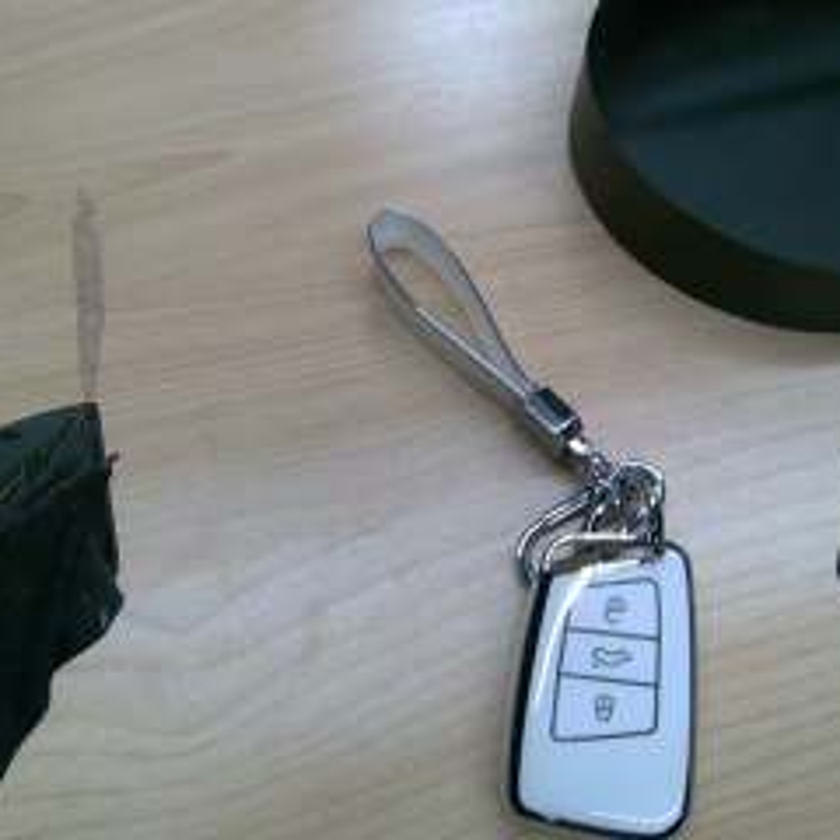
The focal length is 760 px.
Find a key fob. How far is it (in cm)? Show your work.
Location: (603, 701)
Edge pixels: (516, 691), (691, 691)
Size in the image = 691 - 516 = 175 px
True size ≈ 3.9 cm
Distance = focal length · true size / size in the image = 760 · 3.9 / 175 = 16.9 cm
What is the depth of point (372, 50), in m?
0.286
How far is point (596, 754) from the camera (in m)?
0.165
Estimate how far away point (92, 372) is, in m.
0.231
